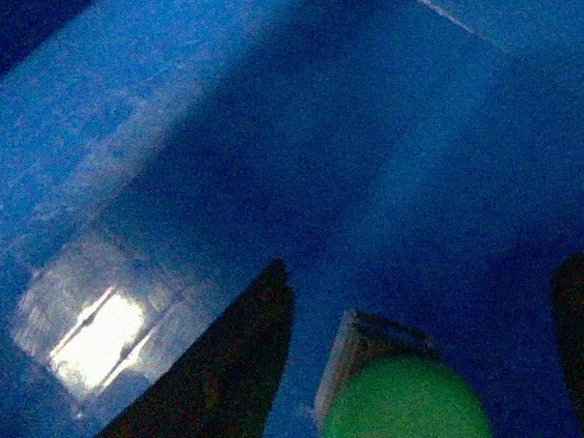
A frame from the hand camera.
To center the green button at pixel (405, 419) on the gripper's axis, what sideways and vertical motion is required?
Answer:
Approximately 3 mm to the left and 18 mm down.
